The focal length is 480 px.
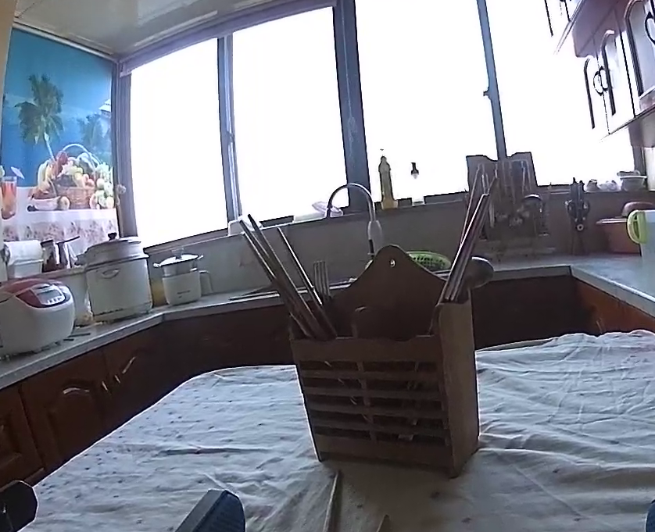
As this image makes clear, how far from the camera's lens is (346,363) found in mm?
392

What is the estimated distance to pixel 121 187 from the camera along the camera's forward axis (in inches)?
109.35

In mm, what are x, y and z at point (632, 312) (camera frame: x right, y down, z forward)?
(575, 72, 782)

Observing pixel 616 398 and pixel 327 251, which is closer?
pixel 616 398

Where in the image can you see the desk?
[629,521]

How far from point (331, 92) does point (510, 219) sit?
1.206 meters

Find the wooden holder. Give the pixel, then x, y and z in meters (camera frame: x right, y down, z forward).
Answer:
[391, 400], at (0.050, 0.107, 0.373)

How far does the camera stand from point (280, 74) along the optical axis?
2551 mm

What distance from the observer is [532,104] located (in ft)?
7.202

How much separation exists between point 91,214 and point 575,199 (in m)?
2.472

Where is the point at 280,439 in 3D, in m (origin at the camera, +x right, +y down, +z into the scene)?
(-0.056, 0.185, 0.501)

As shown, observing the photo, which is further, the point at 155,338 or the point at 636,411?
the point at 155,338

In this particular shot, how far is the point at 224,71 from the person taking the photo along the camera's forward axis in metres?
2.614

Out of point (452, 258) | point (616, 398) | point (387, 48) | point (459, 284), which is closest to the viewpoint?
point (459, 284)

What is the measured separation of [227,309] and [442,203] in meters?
1.051

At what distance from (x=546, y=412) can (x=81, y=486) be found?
19.99 inches

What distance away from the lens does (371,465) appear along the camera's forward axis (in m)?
0.396

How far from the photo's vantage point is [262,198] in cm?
263.6

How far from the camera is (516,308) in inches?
57.56
